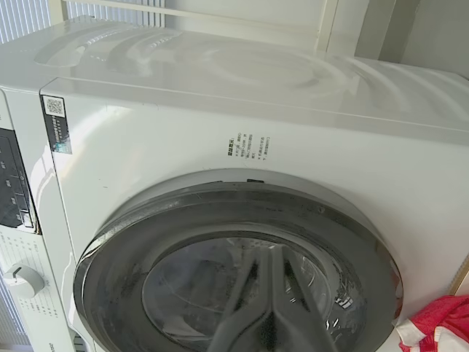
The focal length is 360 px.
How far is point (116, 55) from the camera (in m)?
0.516
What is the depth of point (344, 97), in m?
0.500
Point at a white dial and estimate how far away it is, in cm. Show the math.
Position in the image: (22, 280)
Endpoints: (11, 267), (34, 295)
Span in the image = √((34 − 11)² + (295 − 267)²) = 36 px
Actual span ≈ 5.6 cm
Depth = focal length × actual span / span in the image = 360 × 5.6 / 36 = 56.0 cm
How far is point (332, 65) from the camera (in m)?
0.655
